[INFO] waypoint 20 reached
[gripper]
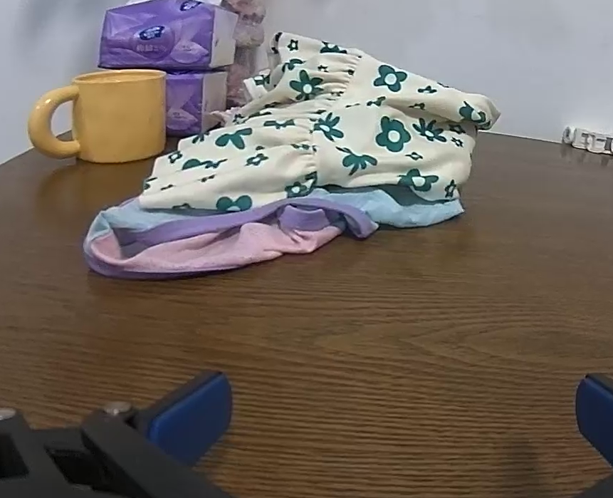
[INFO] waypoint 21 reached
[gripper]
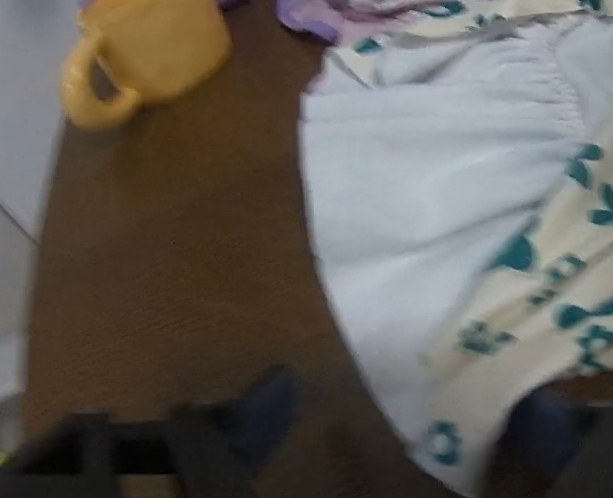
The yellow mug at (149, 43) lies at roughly 328 millimeters from the camera.
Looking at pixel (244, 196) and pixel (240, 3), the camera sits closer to pixel (244, 196).
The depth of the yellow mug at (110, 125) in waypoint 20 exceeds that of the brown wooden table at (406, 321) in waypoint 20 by 210 millimeters.
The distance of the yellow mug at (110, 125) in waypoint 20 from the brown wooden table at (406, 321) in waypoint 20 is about 343 millimeters.
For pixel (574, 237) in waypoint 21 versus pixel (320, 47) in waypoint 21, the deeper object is pixel (320, 47) in waypoint 21.
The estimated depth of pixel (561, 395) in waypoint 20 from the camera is 197 millimeters.
